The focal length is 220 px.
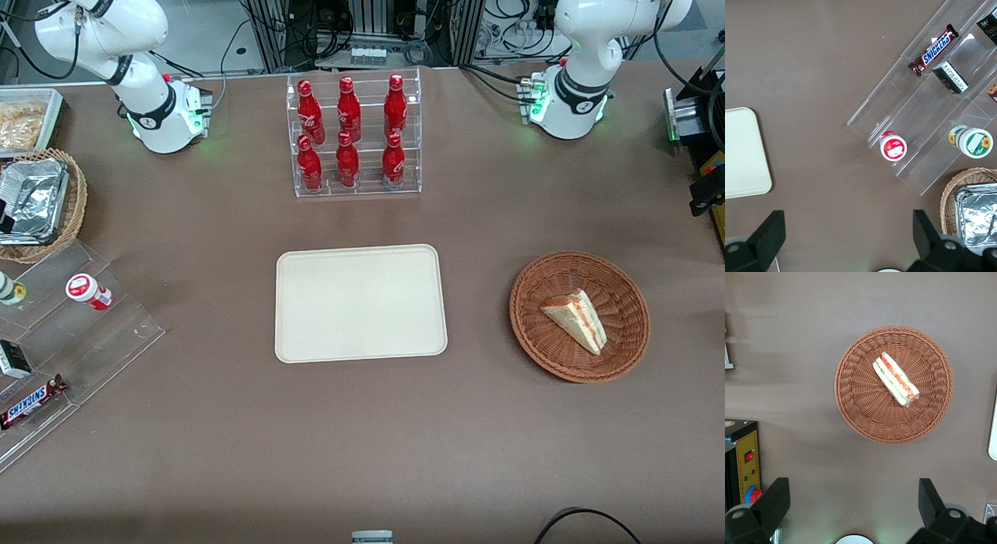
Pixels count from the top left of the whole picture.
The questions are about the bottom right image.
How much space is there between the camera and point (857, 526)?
2.277 ft

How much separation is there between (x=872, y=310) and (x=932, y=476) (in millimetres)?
492

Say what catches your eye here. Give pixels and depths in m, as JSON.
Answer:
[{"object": "sandwich", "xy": [897, 378], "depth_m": 0.499}, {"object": "round reddish-brown wicker basket", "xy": [859, 396], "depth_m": 0.595}, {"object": "yellow panel", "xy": [746, 468], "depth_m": 0.595}]

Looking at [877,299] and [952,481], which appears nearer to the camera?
[877,299]

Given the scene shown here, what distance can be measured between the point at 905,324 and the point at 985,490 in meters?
0.534

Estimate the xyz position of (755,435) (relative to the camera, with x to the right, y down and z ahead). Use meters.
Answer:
(-0.295, 0.079, 0.631)

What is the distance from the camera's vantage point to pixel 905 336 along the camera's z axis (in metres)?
0.521

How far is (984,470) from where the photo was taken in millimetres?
621

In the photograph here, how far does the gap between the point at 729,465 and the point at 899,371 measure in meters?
0.462

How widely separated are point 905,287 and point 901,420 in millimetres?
339

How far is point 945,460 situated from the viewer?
0.625 metres

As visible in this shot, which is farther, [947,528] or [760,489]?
[760,489]

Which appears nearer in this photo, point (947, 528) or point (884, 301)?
point (947, 528)

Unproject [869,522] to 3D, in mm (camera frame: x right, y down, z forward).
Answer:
(27, 362, 688)

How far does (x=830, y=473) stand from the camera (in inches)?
26.13

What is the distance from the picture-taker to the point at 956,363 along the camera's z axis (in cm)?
56.8

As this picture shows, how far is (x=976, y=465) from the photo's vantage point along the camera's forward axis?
2.034ft

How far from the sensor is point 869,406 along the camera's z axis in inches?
23.55
